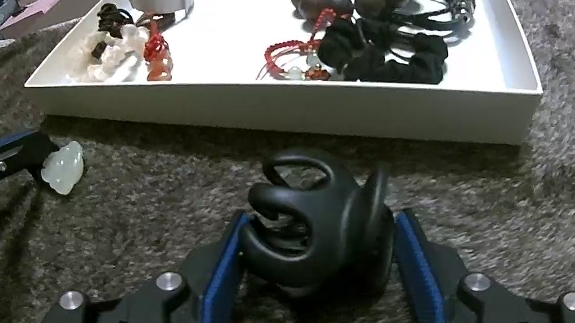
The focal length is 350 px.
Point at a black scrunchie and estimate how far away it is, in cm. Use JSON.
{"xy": [356, 48], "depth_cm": 17.4}
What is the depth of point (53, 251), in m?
0.138
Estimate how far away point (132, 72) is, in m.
0.225
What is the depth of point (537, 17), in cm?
20.5
